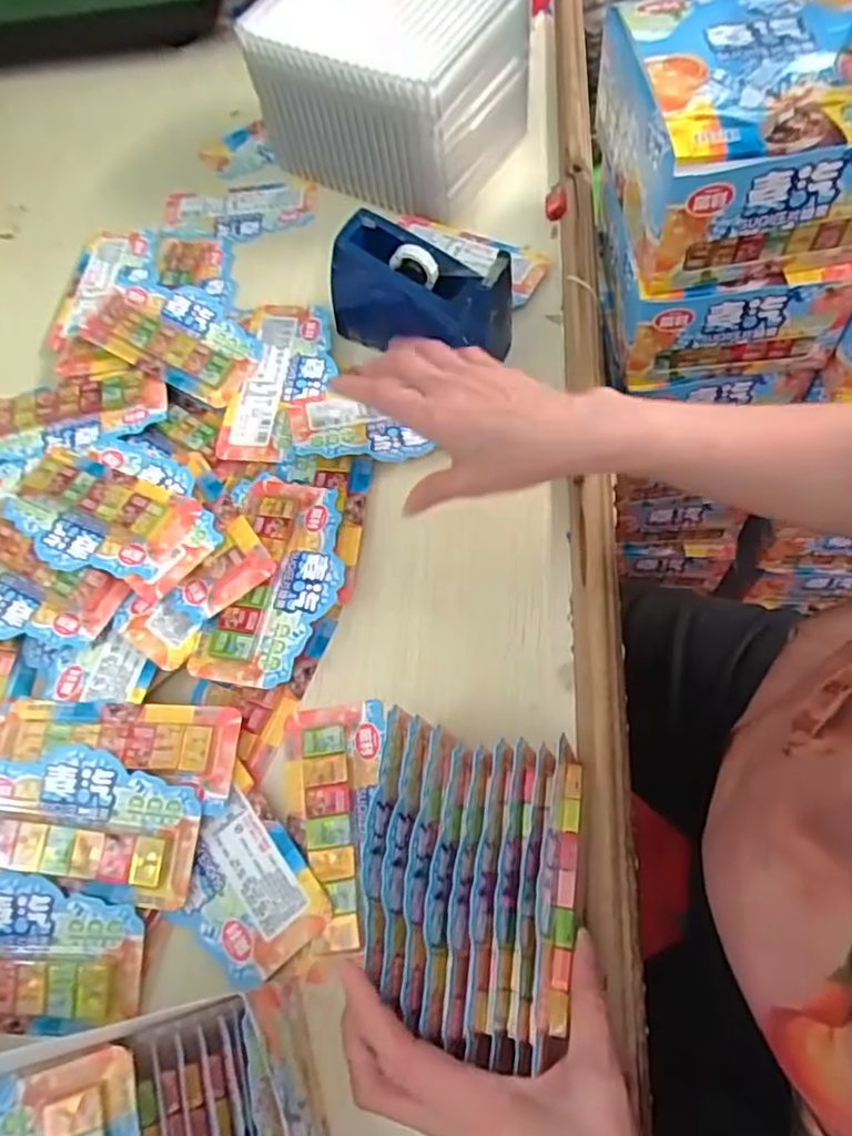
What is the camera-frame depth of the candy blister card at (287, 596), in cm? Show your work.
Opposite edges: (312, 486), (241, 687)
True span across the view ~ 13.8 cm
Span in the image = sqrt((312 - 241)**2 + (687 - 486)**2) = 213 px
Focal length ~ 680 px
Depth = focal length * true span / span in the image = 680 * 13.8 / 213 = 44.1 cm
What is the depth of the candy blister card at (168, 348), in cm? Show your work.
Opposite edges: (97, 303), (244, 379)
True span across the view ~ 13.2 cm
Span in the image = sqrt((244 - 97)**2 + (379 - 303)**2) = 165 px
Depth = focal length * true span / span in the image = 680 * 13.2 / 165 = 54.4 cm
